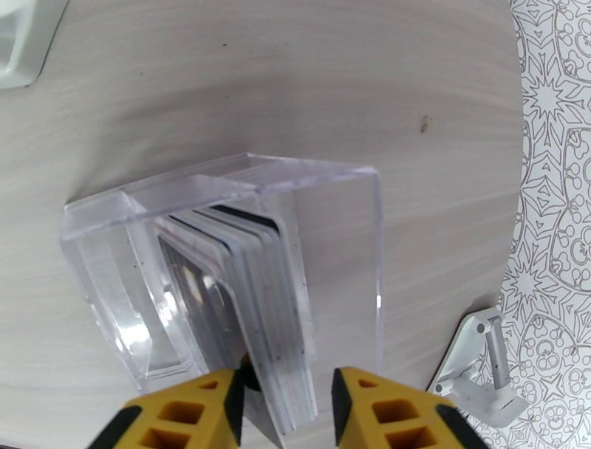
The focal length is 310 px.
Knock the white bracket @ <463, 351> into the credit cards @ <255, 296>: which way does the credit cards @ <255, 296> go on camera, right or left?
left
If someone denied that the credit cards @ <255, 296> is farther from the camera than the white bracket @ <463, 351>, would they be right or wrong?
right
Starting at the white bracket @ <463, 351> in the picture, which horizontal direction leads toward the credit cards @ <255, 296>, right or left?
left
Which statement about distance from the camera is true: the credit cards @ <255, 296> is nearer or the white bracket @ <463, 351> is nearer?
the credit cards is nearer
